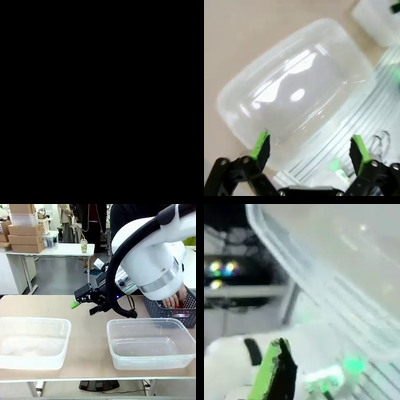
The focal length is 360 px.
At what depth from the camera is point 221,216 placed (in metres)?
1.82

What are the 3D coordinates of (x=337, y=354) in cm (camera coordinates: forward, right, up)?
(70.3, 6.7, -10.5)

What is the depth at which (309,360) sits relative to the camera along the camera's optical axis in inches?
26.57

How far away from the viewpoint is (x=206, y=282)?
2262mm

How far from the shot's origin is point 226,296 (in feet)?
6.61

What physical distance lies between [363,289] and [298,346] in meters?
0.26

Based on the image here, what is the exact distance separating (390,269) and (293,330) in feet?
1.15

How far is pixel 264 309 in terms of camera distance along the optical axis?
2.32 meters

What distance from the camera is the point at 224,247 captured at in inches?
96.78

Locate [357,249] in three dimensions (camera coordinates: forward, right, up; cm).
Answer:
(47.0, 7.4, 7.0)

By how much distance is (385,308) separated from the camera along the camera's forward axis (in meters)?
0.44

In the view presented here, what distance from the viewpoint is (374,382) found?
658 mm

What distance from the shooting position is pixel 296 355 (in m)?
0.67

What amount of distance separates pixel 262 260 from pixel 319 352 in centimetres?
169.9

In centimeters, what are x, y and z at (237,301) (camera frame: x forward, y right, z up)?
(215.8, -39.3, -0.2)
